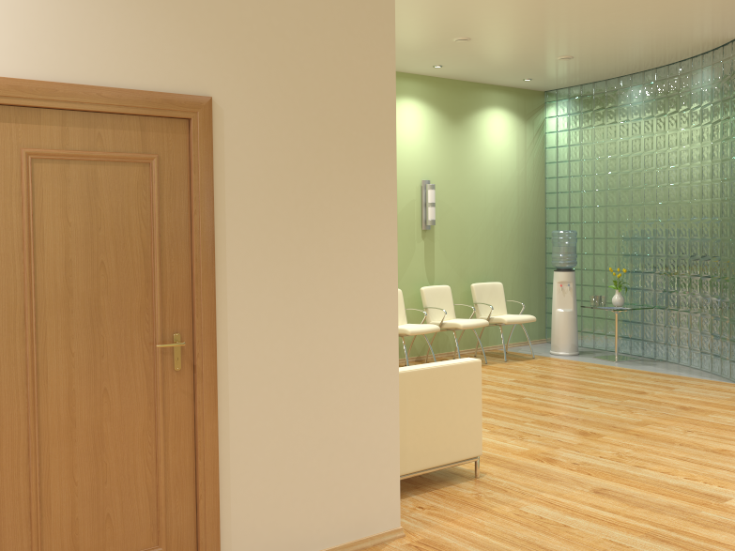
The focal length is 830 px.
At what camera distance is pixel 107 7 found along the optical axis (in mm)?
3184

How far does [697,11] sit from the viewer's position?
7.08 metres

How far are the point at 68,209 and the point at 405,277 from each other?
6.74m

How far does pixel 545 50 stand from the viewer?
8.50 meters

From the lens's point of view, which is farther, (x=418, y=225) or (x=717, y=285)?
(x=418, y=225)

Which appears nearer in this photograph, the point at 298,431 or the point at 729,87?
the point at 298,431

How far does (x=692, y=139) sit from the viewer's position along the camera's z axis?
29.7 ft

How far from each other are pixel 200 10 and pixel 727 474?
13.7ft

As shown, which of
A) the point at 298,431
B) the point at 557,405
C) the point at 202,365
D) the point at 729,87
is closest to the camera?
the point at 202,365

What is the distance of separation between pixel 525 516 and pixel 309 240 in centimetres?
197

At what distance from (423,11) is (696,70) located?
3674 mm

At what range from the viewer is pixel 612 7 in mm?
6864

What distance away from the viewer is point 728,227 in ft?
27.6

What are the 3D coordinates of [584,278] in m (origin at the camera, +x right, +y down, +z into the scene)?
(2.76, 0.03, 10.73)

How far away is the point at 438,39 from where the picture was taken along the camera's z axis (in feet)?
26.0

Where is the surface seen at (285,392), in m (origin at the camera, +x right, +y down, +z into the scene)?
(-0.37, 0.53, 3.77)

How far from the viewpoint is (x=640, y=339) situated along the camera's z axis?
999 centimetres

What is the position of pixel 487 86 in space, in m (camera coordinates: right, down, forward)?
(1.50, -2.36, 10.43)

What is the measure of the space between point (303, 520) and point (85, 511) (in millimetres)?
1048

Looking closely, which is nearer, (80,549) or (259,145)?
(80,549)

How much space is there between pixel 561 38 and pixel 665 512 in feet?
16.0

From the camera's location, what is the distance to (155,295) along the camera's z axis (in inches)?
132

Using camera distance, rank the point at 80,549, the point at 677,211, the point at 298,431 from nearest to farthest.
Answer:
the point at 80,549, the point at 298,431, the point at 677,211
